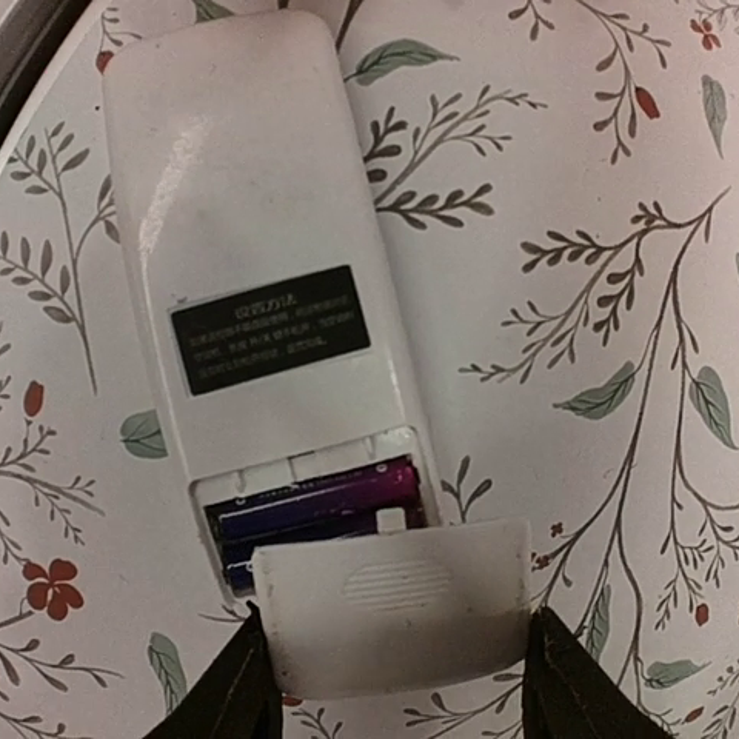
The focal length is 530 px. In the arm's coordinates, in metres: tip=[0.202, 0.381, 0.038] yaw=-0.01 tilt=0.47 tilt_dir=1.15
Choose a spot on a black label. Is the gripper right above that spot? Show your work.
Black label: at (271, 330)
Spot straight below the gripper: (402, 634)
Offset right in the image ~ -0.023 m
Offset up in the image ~ 0.059 m
Image right, in the arm's axes = (cos(yaw), sin(yaw)) = (cos(-0.01), sin(-0.01)) = (1.000, -0.010)
Image up, in the arm's axes = (-sin(yaw), cos(yaw)) = (0.010, 1.000)
Move = offset right * image right + offset up * image up = -0.023 * (1.000, -0.010) + 0.059 * (0.010, 1.000) = (-0.022, 0.059) m
New position = tip + move = (0.202, 0.381) + (-0.022, 0.059) = (0.180, 0.440) m
Length of the move = sqrt((-0.022)**2 + 0.059**2) = 0.063 m
Lined up (within 0.02 m)? 0.063 >= 0.02, so no
